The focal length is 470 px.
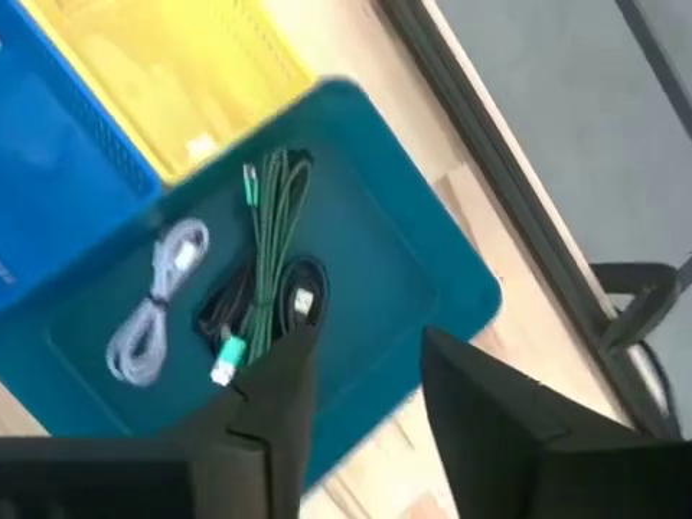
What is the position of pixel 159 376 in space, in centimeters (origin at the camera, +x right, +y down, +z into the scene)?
(-12.4, 7.8, 30.3)

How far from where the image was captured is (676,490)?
0.131 ft

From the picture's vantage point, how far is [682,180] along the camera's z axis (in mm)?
1660

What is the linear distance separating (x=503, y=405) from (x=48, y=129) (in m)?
0.325

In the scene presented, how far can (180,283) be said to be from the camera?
30.9 centimetres

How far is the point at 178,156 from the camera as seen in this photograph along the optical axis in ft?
1.027

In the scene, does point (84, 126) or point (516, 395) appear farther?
point (84, 126)

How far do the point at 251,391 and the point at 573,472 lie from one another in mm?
44

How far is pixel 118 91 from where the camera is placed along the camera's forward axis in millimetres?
304

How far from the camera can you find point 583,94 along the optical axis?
153.8 cm

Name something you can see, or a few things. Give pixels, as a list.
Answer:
- grey cable (157, 296)
- green cable (273, 216)

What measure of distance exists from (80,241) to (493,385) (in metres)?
0.293

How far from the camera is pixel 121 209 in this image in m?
0.300

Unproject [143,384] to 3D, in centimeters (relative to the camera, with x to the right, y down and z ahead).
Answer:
(-13.3, 8.2, 30.0)

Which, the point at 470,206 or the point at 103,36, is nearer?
the point at 103,36

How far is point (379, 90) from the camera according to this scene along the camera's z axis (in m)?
0.366

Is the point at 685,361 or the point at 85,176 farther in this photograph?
the point at 685,361

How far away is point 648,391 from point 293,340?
0.421 m
